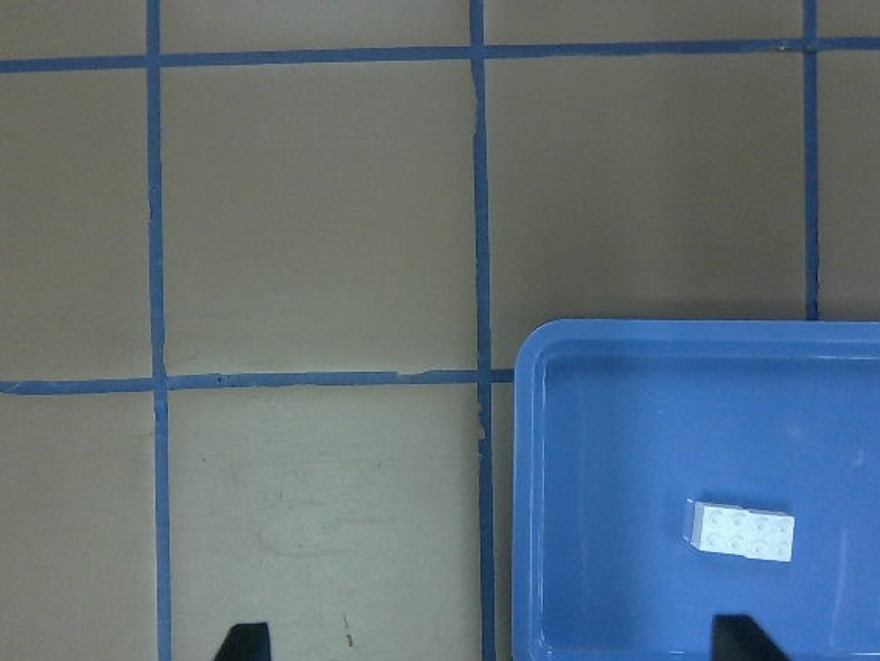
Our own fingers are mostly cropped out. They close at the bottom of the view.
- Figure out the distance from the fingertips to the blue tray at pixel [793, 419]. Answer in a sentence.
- Measured at the fingertips, my distance to the blue tray is 44.7 cm.
